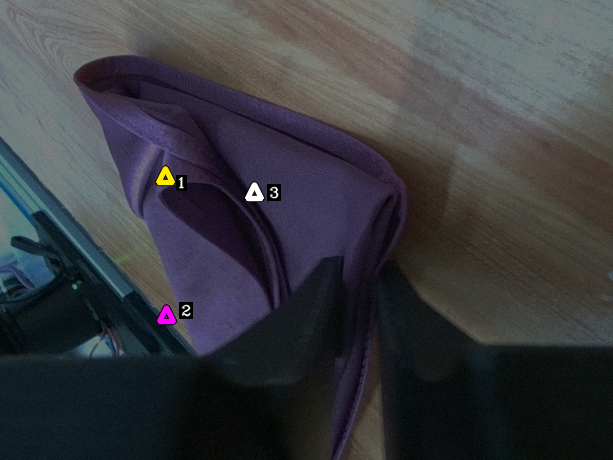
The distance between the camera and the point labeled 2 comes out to 36.3 cm.
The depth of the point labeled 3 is 17.5 cm.
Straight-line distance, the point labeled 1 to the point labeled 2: 19.8 cm.
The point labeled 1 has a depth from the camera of 18.8 cm.
